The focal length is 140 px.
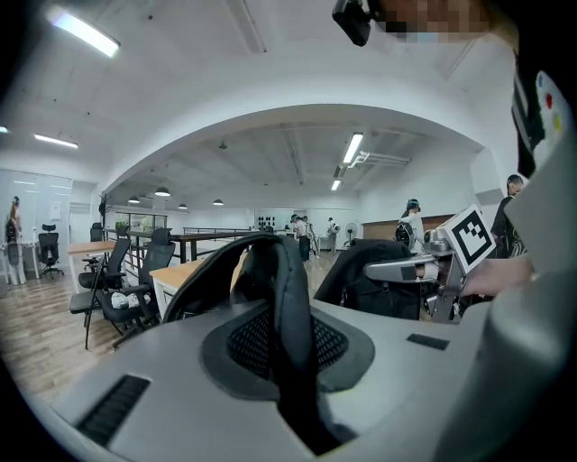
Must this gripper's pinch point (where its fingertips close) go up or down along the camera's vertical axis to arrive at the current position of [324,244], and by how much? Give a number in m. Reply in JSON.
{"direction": "down", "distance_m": 0.623}

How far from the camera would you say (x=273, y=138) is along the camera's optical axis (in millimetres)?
3455

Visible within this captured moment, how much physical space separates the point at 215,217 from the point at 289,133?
5.850 metres

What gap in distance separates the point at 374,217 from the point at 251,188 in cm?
601.6

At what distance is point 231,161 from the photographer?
482.1cm

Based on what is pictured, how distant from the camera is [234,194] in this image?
6.959 metres

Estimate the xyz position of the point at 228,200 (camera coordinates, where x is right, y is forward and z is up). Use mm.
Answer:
(-3207, 6974, 1660)

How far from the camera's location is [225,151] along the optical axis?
4.008 m

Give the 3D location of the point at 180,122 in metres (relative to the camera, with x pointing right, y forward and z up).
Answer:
(-1.478, 1.283, 1.512)

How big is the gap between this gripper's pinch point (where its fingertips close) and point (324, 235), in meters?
6.653

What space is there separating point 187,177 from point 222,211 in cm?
251.7

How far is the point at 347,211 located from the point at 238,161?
5.452m

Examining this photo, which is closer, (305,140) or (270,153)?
(305,140)

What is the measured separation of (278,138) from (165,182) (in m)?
6.446

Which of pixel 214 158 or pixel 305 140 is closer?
pixel 305 140

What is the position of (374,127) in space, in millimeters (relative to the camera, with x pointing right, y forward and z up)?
(1741, 2051, 2073)

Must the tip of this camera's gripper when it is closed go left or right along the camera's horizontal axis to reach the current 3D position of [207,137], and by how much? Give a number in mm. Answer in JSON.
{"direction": "left", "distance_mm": 986}

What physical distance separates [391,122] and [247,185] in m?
6.856

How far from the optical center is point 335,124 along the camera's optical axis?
2411 millimetres

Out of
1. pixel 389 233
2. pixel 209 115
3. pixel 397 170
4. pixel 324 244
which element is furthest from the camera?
pixel 324 244

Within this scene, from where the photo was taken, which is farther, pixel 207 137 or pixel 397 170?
pixel 397 170

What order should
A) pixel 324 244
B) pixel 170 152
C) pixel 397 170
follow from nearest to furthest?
pixel 170 152 < pixel 397 170 < pixel 324 244

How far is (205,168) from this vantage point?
5.147m

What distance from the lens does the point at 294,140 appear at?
3.381 m

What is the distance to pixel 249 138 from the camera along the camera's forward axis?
11.231 feet

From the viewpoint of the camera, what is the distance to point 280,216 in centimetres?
679.1

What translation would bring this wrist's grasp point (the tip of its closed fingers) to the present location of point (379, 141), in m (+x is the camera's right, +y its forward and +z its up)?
(2.242, 2.496, 2.267)
